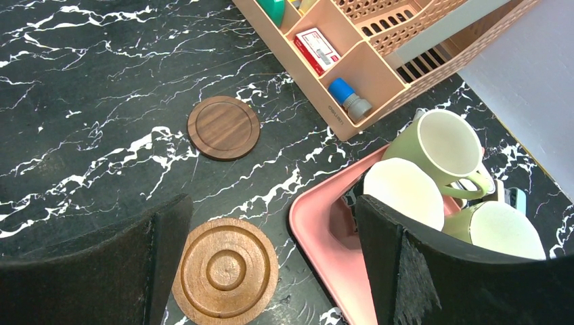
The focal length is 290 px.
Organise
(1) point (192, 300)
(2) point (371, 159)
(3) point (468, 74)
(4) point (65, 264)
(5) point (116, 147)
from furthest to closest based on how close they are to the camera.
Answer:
(3) point (468, 74) > (2) point (371, 159) > (5) point (116, 147) > (1) point (192, 300) > (4) point (65, 264)

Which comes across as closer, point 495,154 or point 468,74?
point 495,154

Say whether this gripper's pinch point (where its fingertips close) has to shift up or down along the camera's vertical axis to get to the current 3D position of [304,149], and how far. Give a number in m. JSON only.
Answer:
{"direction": "up", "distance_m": 0.039}

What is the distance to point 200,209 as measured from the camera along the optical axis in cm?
32.8

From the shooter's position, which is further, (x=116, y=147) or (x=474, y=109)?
(x=474, y=109)

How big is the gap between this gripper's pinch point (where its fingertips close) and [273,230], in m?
0.20

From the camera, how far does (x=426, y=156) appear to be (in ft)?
0.99

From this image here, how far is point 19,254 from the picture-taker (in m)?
0.27

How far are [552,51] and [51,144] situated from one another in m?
0.67

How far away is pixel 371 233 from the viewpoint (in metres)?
0.12

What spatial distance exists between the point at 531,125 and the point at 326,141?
0.37m

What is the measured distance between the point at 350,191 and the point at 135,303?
0.22 meters

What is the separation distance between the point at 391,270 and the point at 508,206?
260mm

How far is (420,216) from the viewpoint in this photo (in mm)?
266

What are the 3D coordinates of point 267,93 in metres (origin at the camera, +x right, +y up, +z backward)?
(-0.029, 0.101, -0.408)

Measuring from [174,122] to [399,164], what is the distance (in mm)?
262

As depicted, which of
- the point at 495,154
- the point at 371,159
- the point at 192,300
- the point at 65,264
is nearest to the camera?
the point at 65,264

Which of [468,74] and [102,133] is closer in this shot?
[102,133]

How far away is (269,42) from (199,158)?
0.676 ft

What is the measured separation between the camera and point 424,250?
7.8 centimetres

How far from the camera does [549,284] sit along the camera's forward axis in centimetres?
4.5

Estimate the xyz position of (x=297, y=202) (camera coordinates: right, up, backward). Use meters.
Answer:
(0.012, -0.044, -0.347)

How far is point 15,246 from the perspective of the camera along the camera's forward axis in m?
0.27

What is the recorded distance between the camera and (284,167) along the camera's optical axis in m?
0.37

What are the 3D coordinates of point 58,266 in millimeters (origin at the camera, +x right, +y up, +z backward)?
(-48, -21, -61)

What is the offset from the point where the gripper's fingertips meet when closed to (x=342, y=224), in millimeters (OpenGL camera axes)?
(64, -42, -148)

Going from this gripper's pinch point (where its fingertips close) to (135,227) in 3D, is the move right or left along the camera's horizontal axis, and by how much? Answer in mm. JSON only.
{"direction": "left", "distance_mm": 42}
